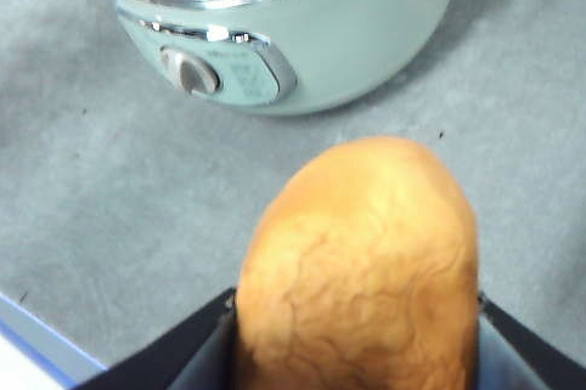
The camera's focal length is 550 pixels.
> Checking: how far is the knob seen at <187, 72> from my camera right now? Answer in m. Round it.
0.35 meters
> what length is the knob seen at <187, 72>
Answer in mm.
39 millimeters
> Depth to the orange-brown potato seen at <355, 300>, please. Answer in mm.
95 millimeters
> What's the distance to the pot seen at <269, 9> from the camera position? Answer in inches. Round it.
12 inches
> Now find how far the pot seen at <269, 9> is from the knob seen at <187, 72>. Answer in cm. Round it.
8 centimeters
